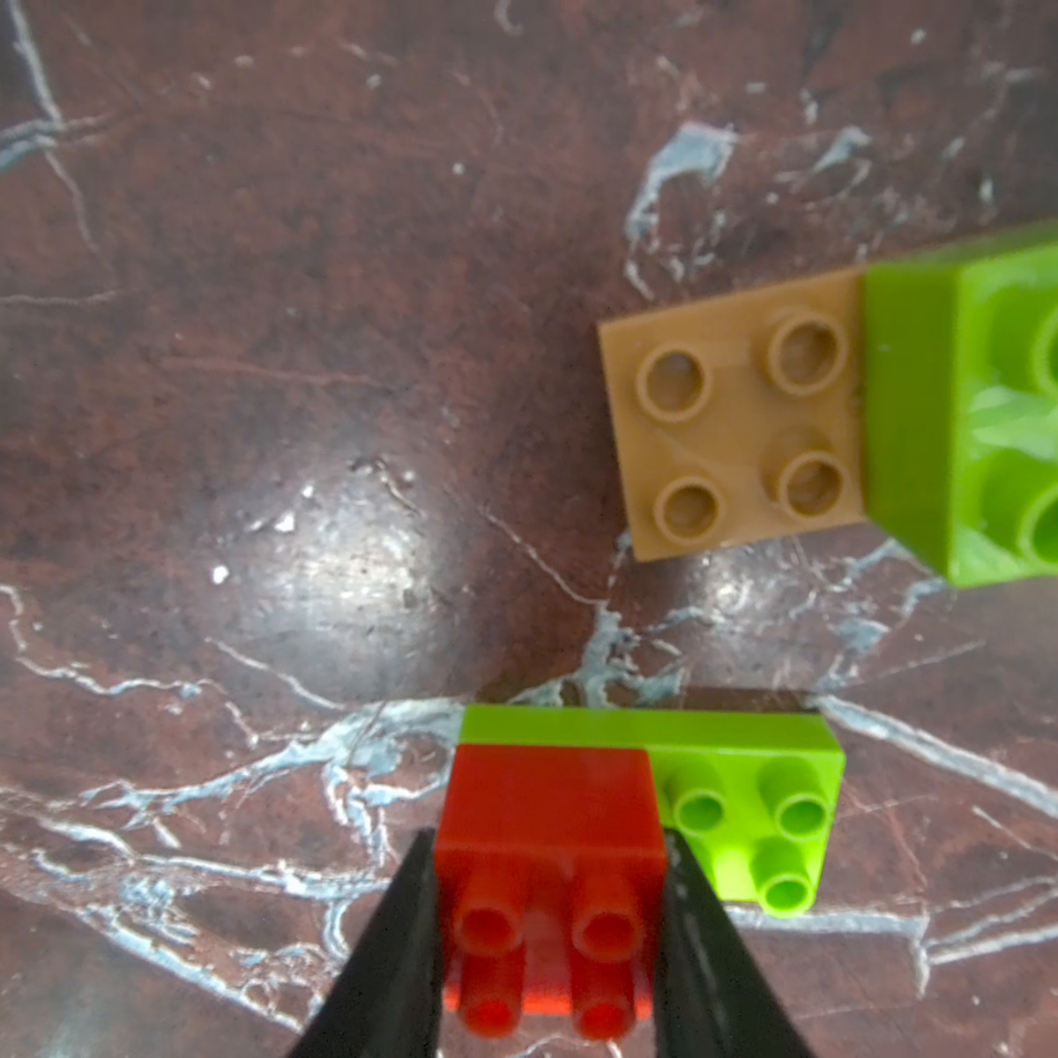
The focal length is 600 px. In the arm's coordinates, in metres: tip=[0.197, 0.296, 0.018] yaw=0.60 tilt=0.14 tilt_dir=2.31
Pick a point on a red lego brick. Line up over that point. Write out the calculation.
Red lego brick: pixel (549, 843)
Going straight down, the gripper lands at: (547, 858)
Offset right in the image ≈ 0.000 m
Offset up in the image ≈ 0.013 m
Image right, in the arm's axes = (cos(yaw), sin(yaw)) = (cos(0.60), sin(0.60)) = (0.825, 0.565)
Image up, in the arm's axes = (-sin(yaw), cos(yaw)) = (-0.565, 0.825)
Move = offset right * image right + offset up * image up = 0.000 * (0.825, 0.565) + 0.013 * (-0.565, 0.825) = (-0.007, 0.011) m
Goal = tip + move = (0.197, 0.296) + (-0.007, 0.011) = (0.190, 0.307) m
Length of the move = sqrt((-0.007)^2 + 0.011^2) = 0.013 m
Lined up to begin with (within 0.02 m)? 0.013 < 0.02, so yes
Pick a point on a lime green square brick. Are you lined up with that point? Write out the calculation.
Lime green square brick: pixel (748, 773)
Going straight down, the gripper lands at: (547, 858)
Offset right in the image ≈ 0.033 m
Offset up in the image ≈ 0.010 m
Image right, in the arm's axes = (cos(yaw), sin(yaw)) = (cos(0.60), sin(0.60)) = (0.825, 0.565)
Image up, in the arm's axes = (-sin(yaw), cos(yaw)) = (-0.565, 0.825)
Move = offset right * image right + offset up * image up = 0.033 * (0.825, 0.565) + 0.010 * (-0.565, 0.825) = (0.022, 0.027) m
Goal = tip + move = (0.197, 0.296) + (0.022, 0.027) = (0.219, 0.323) m
Length of the move = sqrt(0.022^2 + 0.027^2) = 0.035 m
Lined up (within 0.02 m)? 0.035 >= 0.02, so no
